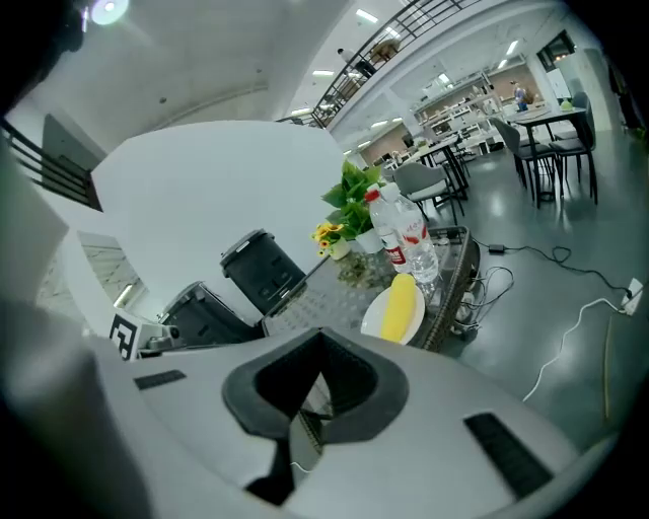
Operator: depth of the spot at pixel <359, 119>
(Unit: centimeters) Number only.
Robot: 367.5
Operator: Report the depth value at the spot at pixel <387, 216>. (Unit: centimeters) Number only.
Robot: 29.6
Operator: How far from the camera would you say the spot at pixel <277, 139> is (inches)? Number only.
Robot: 82.2
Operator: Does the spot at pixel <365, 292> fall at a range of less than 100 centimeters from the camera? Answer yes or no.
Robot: yes
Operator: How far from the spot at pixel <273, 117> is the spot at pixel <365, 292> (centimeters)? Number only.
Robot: 571.4
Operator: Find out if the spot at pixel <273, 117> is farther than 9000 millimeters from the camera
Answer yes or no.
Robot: no
